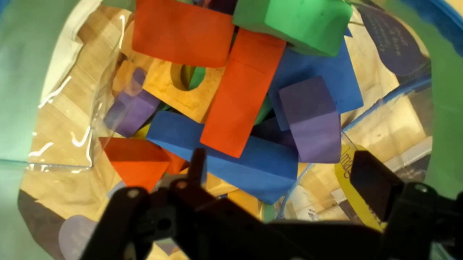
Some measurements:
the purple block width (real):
38 millimetres
